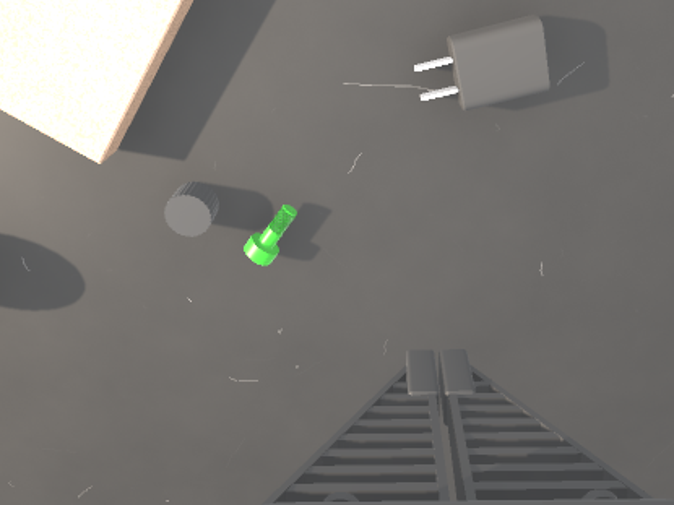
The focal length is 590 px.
> For this image, determine the depth of the cap seen at column 192, row 208.
[a] 10.8 in
[b] 6.7 in
a
> camera to the bolt seen at column 268, row 239 distance pls
[a] 20.6 in
[b] 11.2 in
b
> Quick one: depth of the spot at pixel column 424, row 246?
[a] 11.6 in
[b] 47.0 in
[c] 5.8 in
[d] 23.4 in
a
> Who is nearer to the camera, the spot at pixel column 349, row 213 or the charger seen at column 496, row 64?
[a] the charger seen at column 496, row 64
[b] the spot at pixel column 349, row 213
a
> If I'm looking through this camera, how far away is the spot at pixel column 411, row 17?
[a] 16.0 in
[b] 9.6 in
[c] 5.8 in
[d] 26.6 in
b
> what is distance of the spot at pixel column 272, row 23 to the camera
[a] 9.8 in
[b] 5.6 in
[c] 17.1 in
a
